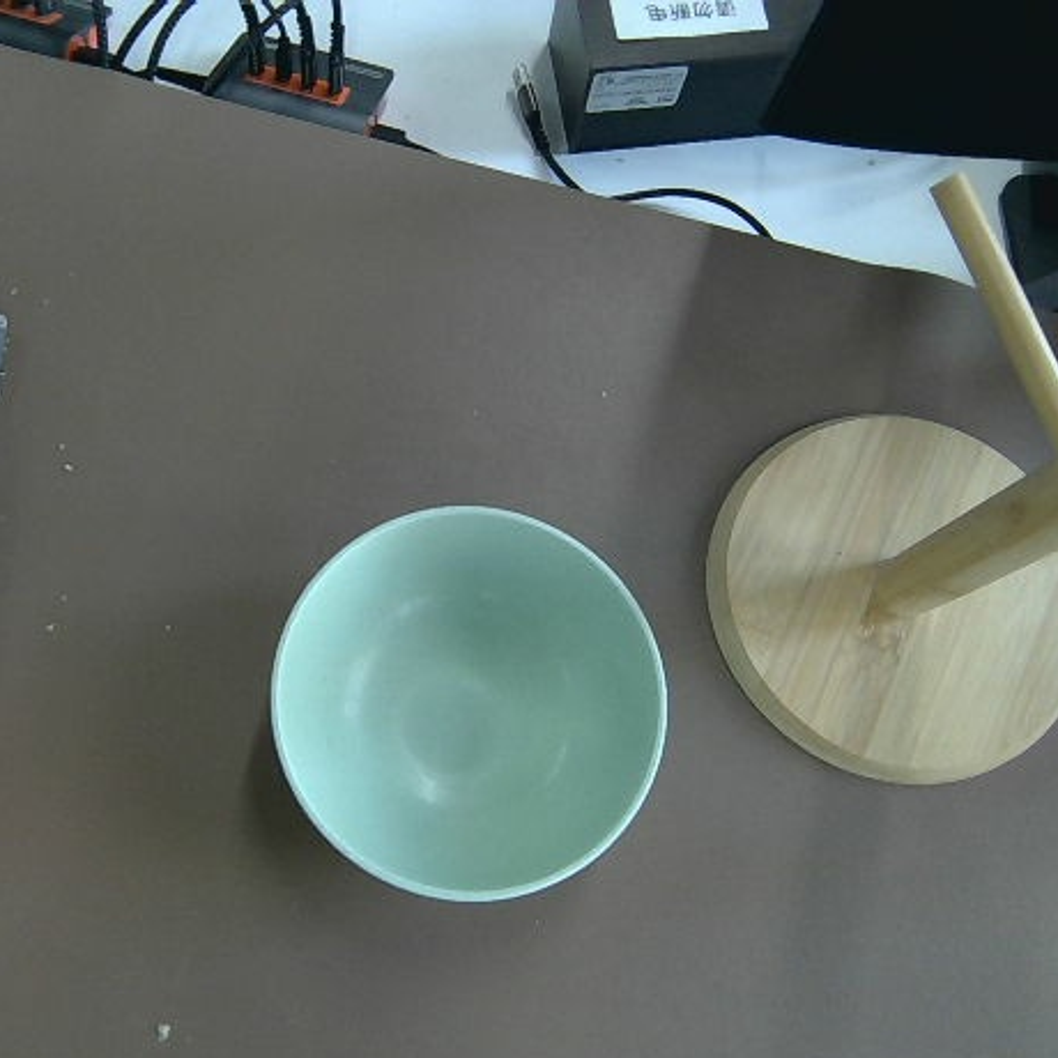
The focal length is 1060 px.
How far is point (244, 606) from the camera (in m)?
0.428
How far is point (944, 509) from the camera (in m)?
0.430
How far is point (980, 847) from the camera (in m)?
0.405
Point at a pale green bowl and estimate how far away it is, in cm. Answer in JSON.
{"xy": [470, 679], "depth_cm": 40.7}
